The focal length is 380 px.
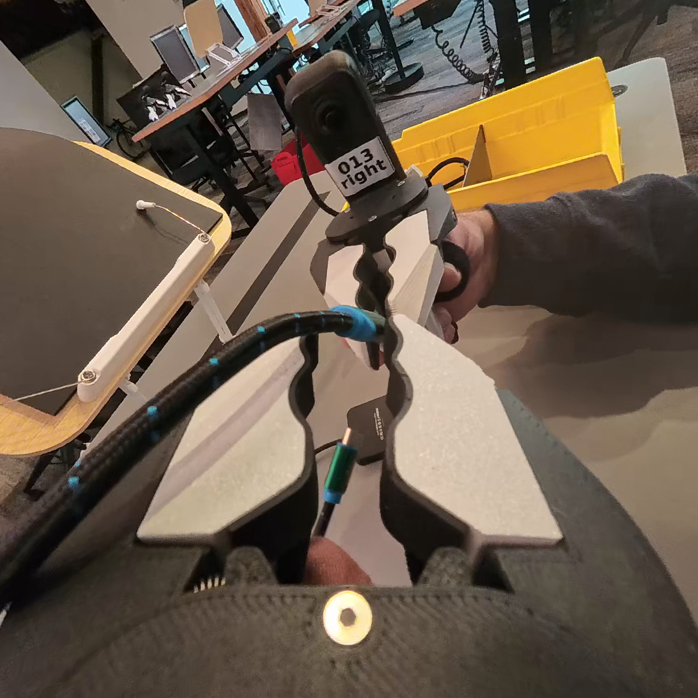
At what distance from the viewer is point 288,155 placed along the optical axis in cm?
276.2

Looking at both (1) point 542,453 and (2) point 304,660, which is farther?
(1) point 542,453

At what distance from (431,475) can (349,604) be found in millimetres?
28

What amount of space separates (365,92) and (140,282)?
0.294 metres

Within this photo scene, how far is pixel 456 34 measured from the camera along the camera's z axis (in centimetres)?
374.5

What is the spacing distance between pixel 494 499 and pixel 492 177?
59.9 centimetres

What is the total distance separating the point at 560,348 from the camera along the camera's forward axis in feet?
1.124

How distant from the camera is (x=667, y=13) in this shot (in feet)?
6.390

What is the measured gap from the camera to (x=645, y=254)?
0.880ft

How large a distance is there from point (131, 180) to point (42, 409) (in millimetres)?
288

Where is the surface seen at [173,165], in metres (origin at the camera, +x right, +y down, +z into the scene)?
(-1.355, -1.414, 2.990)

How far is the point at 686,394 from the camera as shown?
27.3 cm

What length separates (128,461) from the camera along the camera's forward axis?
0.207ft

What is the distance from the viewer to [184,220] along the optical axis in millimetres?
433

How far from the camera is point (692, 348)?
291 mm

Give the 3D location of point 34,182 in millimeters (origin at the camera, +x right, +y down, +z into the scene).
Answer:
(-347, -183, 427)

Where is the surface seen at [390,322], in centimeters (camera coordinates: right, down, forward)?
(1.3, -0.8, 11.8)

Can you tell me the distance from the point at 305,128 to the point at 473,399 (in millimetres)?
210
